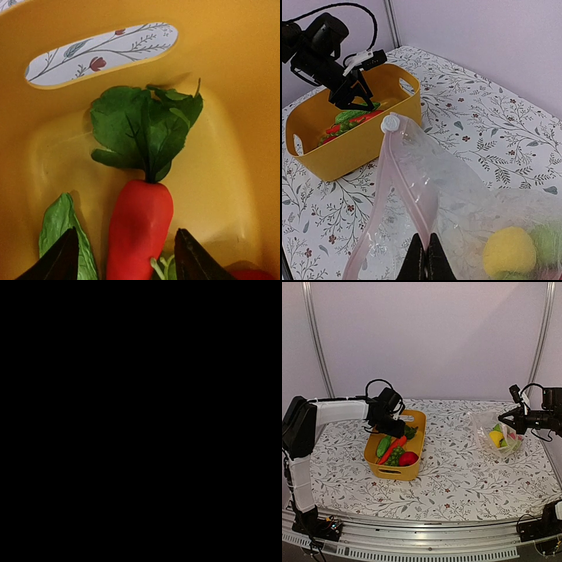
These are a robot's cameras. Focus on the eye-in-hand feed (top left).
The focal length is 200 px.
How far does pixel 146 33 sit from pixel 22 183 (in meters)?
0.18

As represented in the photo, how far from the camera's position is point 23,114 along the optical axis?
0.11 meters

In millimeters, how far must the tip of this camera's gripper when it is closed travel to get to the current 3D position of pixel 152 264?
38

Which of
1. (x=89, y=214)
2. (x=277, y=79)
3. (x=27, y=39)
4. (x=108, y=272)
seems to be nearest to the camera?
(x=27, y=39)

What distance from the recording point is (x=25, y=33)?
63 millimetres

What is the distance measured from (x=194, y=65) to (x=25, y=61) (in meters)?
0.10

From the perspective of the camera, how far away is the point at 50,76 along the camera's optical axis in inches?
6.51

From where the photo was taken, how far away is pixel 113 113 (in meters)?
0.14

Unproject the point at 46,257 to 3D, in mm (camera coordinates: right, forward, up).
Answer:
(-35, 62, -46)

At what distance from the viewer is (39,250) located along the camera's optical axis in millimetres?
118

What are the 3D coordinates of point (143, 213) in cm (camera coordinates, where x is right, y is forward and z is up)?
(0.3, 11.6, -4.5)

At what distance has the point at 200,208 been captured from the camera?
0.16 m

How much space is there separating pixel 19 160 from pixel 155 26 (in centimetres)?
17.5

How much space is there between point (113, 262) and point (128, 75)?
0.13 m

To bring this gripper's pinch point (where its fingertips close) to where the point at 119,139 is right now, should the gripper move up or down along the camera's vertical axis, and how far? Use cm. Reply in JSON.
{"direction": "up", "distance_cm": 5.1}

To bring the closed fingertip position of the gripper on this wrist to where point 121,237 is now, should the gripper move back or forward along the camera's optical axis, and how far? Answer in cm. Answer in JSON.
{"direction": "forward", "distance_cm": 2.6}

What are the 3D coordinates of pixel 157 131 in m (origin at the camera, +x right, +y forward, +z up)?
(0.012, 0.129, 0.005)

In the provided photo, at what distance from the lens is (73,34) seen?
0.07m

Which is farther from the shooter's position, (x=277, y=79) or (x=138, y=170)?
(x=138, y=170)

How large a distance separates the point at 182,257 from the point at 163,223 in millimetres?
36

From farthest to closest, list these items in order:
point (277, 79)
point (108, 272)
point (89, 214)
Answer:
point (89, 214)
point (108, 272)
point (277, 79)

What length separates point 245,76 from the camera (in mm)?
115

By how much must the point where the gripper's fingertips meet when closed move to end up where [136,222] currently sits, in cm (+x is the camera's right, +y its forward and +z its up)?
(0.4, 2.2, 0.0)

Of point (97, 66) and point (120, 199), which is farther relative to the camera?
point (97, 66)

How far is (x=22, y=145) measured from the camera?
0.440 feet

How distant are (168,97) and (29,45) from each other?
0.09 metres
